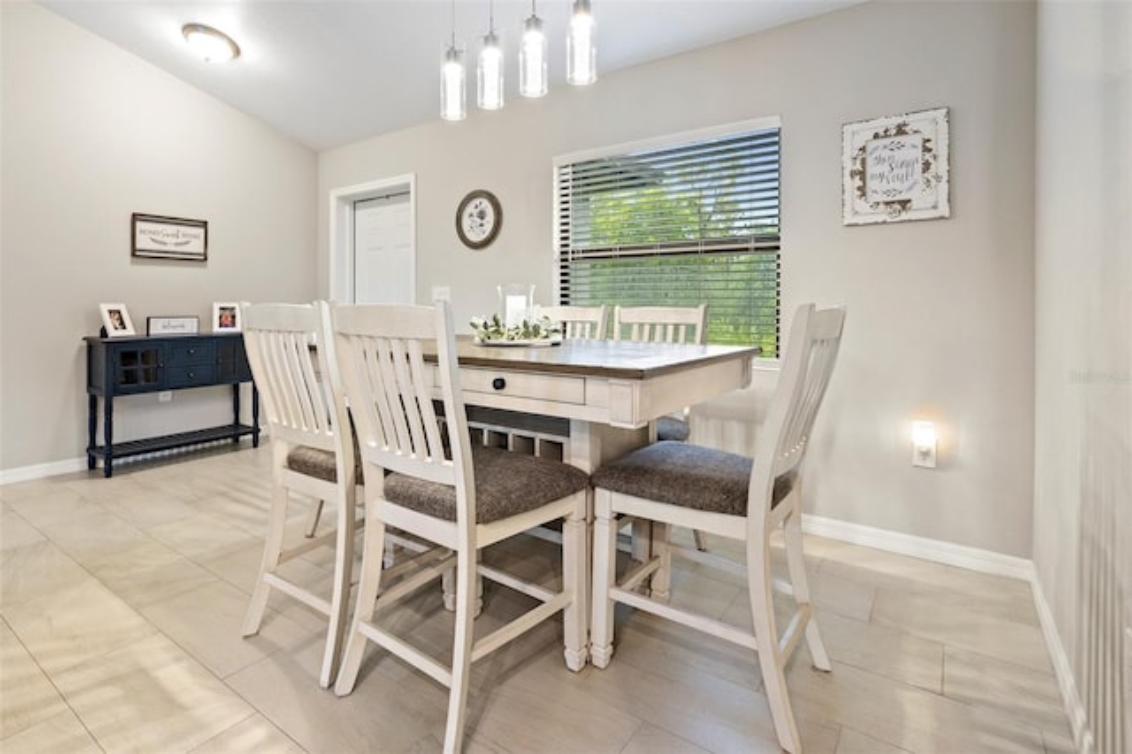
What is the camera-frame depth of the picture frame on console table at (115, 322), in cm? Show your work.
Edges: (99, 304), (135, 334)
Physical size across the line of sight ≈ 30.3 cm
Size in the image = √((135 − 99)² + (334 − 304)²) = 47 px
Focal length ≈ 600 px
Distance = focal length × physical size / size in the image = 600 × 30.3 / 47 = 386.8 cm
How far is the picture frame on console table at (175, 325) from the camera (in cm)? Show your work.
Edges: (146, 326), (199, 324)
Physical size across the line of sight ≈ 37.3 cm
Size in the image = √((199 − 146)² + (326 − 324)²) = 53 px
Distance = focal length × physical size / size in the image = 600 × 37.3 / 53 = 422.3 cm
